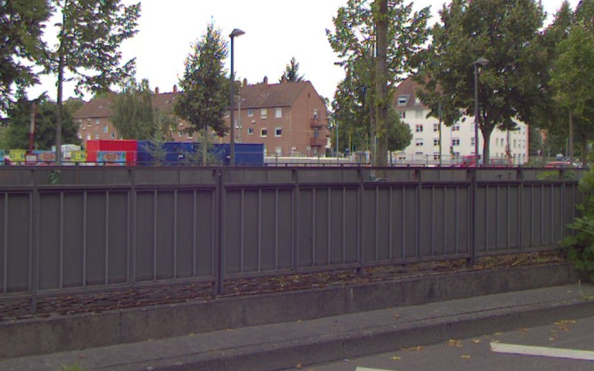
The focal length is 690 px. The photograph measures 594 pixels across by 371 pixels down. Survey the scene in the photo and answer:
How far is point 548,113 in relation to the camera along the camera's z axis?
4506 centimetres

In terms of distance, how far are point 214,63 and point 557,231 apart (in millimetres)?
24999

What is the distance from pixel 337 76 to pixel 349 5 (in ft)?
50.7

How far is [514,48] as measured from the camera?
40321 mm

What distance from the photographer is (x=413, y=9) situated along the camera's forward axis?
21372 millimetres

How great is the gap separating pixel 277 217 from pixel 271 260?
343mm

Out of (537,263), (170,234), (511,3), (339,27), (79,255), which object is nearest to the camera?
(79,255)

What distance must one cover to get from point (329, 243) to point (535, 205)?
271cm

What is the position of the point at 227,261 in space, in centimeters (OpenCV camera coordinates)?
(-55, 57, 547)

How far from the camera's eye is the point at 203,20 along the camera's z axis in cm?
3146

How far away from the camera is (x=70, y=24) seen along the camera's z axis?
1534 centimetres

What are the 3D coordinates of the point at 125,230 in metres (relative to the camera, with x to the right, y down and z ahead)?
(-1.24, 0.31, 4.91)

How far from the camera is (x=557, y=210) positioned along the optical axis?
7872 millimetres

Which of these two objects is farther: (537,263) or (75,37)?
(75,37)

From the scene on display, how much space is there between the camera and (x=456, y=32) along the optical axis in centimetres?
3985

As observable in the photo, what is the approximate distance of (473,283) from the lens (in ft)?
22.5

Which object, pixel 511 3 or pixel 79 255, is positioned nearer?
pixel 79 255

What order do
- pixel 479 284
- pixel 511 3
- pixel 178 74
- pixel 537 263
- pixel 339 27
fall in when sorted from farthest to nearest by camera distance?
pixel 511 3
pixel 178 74
pixel 339 27
pixel 537 263
pixel 479 284

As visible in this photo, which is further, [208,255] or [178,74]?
[178,74]

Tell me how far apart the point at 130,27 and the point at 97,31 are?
141cm

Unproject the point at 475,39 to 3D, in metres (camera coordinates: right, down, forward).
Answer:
(10.07, -8.04, 40.14)

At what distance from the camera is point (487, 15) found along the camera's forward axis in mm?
42029

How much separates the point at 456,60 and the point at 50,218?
38197 mm
